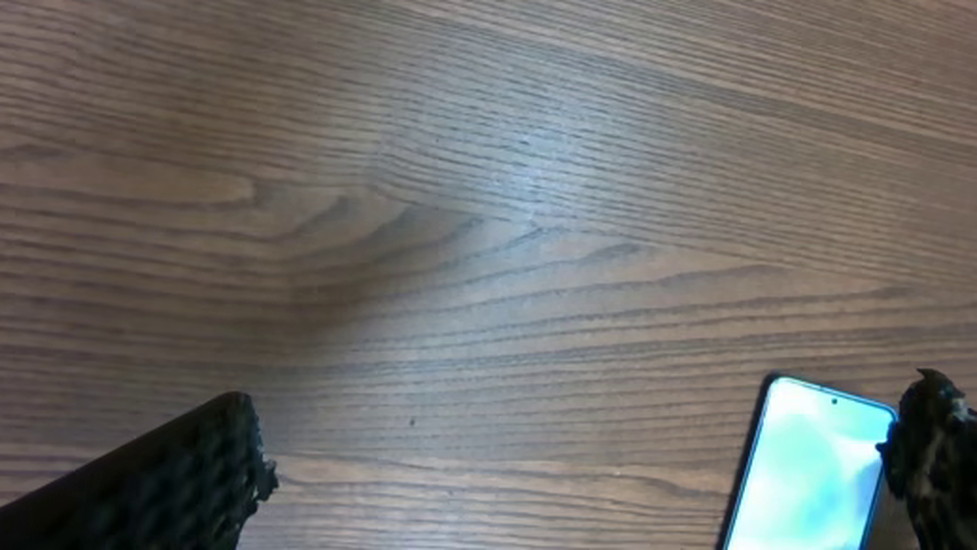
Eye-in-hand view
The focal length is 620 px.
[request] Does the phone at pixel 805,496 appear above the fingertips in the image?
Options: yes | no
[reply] no
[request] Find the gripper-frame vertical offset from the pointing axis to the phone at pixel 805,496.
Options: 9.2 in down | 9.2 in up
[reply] 9.2 in down
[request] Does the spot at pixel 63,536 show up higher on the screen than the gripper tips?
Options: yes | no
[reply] no
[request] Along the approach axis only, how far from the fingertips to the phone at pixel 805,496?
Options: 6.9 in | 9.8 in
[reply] 6.9 in
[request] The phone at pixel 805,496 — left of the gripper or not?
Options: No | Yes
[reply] No
